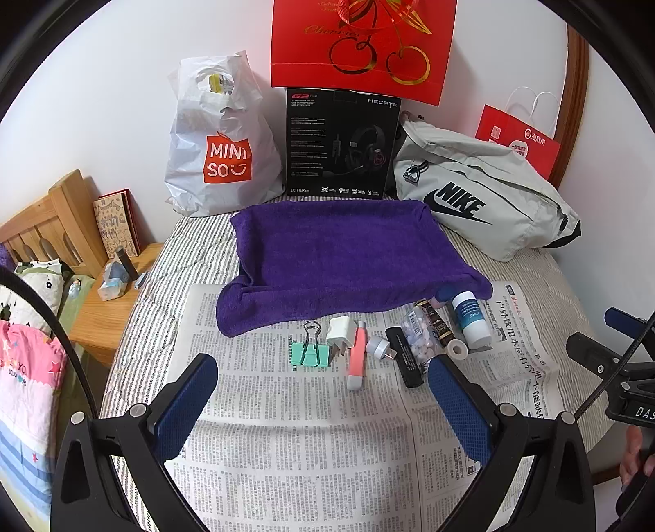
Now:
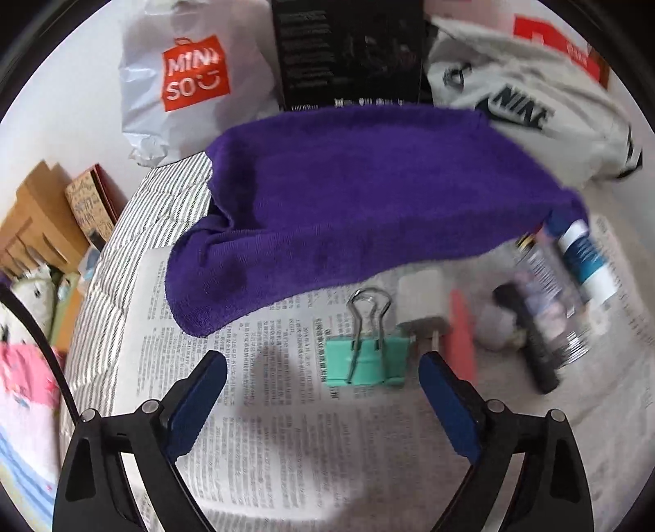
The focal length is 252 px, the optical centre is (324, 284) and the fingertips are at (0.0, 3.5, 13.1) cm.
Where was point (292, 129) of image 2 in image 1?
[290, 215]
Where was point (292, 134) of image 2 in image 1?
[290, 219]
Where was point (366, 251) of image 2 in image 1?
[318, 304]
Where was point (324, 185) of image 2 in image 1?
[305, 261]
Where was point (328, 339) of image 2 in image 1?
[293, 344]
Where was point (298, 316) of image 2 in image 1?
[281, 332]
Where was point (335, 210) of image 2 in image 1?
[309, 277]
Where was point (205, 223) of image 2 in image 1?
[238, 279]
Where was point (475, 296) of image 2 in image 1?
[374, 331]
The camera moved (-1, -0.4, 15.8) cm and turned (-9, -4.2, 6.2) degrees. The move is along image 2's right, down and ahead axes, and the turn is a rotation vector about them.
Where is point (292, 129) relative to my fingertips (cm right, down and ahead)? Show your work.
In image 1: (290, 215)
Lens distortion: too large to triangulate
Estimated depth ≈ 24.8 cm
Right of the camera ≈ -3.6 cm
Down from the camera ≈ -17.7 cm
From the fingertips = (right, down, depth) - fingertips = (-3.6, -17.7, 24.8) - (0.0, 3.5, 13.1) = (-3.6, -21.2, 11.7) cm
Would closing now pinch that exact spot? no
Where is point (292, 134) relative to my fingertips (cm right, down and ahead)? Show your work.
In image 1: (290, 219)
Lens distortion: too large to triangulate
Estimated depth ≈ 24.9 cm
Right of the camera ≈ -3.6 cm
Down from the camera ≈ -17.0 cm
From the fingertips = (right, down, depth) - fingertips = (-3.6, -17.0, 24.9) - (0.0, 3.5, 13.1) = (-3.6, -20.5, 11.8) cm
Would closing now pinch that exact spot? no
